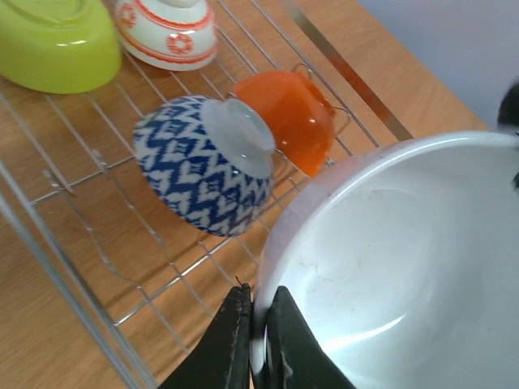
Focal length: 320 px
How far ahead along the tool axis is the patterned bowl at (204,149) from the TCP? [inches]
4.6 in
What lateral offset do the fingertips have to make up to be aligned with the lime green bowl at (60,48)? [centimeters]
16.4 cm to the left
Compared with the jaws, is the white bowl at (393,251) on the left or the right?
right
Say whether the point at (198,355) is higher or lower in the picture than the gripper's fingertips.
lower
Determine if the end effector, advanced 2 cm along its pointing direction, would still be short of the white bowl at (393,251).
yes
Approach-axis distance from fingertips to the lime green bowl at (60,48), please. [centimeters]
20.7 cm
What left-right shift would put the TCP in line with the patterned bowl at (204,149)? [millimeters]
35 mm to the left
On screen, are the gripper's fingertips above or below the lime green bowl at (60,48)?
below
